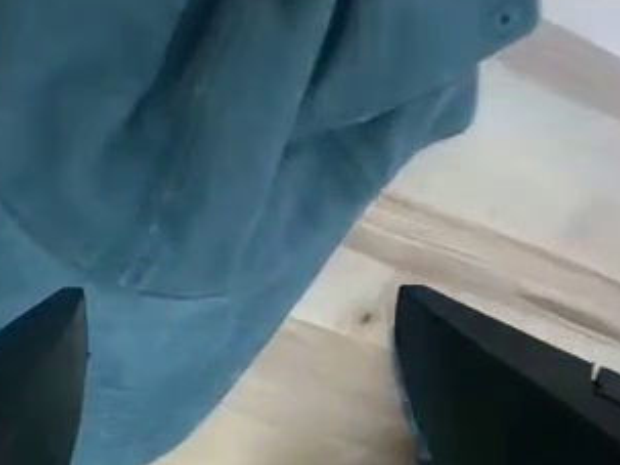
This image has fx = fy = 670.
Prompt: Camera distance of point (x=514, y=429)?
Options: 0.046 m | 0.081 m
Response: 0.081 m

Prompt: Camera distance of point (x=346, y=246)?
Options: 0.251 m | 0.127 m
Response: 0.251 m

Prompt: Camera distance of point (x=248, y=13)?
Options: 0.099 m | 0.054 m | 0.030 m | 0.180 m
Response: 0.180 m

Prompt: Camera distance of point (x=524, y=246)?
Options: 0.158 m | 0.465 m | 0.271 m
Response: 0.271 m

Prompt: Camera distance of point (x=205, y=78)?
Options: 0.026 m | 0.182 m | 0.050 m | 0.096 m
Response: 0.182 m

